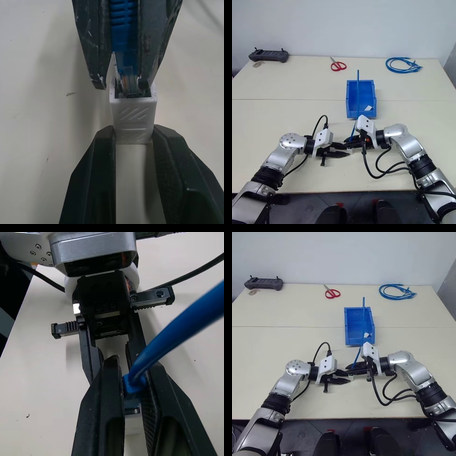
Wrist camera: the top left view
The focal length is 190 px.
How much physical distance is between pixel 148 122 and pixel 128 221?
1.74 inches

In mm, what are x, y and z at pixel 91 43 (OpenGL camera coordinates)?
(-7, 22, -63)

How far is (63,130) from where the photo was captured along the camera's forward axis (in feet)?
0.383

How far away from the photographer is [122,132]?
0.094 m

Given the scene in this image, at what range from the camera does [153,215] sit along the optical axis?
8.3 centimetres

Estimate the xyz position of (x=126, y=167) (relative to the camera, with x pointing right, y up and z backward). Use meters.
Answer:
(0.007, -0.028, -0.097)

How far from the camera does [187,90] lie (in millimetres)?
123

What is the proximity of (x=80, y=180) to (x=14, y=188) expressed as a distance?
2.18 inches

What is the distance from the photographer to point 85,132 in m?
0.114

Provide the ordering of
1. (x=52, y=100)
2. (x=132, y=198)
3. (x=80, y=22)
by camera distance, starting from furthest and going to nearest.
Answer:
(x=52, y=100) > (x=132, y=198) > (x=80, y=22)

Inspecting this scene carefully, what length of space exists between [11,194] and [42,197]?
0.016m

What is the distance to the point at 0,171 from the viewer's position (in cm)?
10.5

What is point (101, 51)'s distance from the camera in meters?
0.064

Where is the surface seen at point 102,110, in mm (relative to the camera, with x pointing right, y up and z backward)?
(-6, 1, -123)

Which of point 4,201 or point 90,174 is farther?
point 4,201

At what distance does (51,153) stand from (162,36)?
8.4 cm

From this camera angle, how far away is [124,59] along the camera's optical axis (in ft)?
0.239

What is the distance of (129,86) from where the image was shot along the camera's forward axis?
0.081 m

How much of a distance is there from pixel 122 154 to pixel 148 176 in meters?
0.017

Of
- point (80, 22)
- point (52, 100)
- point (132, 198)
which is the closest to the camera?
point (80, 22)

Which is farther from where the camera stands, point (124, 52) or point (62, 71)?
point (62, 71)
